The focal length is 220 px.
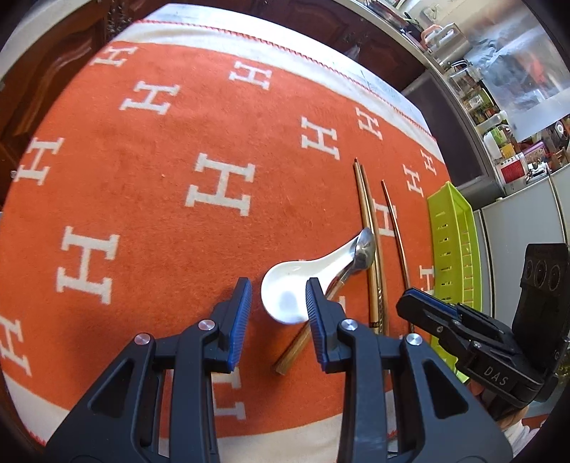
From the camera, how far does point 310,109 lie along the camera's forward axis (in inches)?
8.96

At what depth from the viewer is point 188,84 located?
170 millimetres

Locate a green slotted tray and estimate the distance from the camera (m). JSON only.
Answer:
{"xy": [450, 249], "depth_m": 0.229}

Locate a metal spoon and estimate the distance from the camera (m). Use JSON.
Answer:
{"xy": [364, 248], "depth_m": 0.178}

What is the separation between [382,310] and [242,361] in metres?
0.137

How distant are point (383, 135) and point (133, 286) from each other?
34.8 centimetres

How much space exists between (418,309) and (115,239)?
214 millimetres

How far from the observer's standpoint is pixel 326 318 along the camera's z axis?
8.4 centimetres

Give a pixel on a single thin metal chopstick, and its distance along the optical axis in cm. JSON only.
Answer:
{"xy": [399, 242], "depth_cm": 22.1}

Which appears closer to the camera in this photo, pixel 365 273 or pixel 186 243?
pixel 186 243

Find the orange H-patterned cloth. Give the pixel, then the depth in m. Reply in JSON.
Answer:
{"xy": [160, 213], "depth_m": 0.132}

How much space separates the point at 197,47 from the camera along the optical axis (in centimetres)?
19.1

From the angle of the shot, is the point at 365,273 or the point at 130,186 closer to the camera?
the point at 130,186

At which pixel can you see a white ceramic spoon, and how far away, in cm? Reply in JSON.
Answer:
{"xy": [285, 285], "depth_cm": 13.9}

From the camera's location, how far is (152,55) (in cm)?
16.2

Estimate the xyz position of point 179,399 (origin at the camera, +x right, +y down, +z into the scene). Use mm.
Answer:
(-27, 48, 40)

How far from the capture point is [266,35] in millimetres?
263

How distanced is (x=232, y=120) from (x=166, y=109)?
0.062 m

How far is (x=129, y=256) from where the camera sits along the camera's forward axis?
0.378ft

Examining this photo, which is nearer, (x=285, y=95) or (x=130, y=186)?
(x=130, y=186)

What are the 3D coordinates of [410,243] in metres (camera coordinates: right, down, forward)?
(0.161, 0.025, 0.235)

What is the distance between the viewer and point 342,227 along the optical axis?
0.193 meters
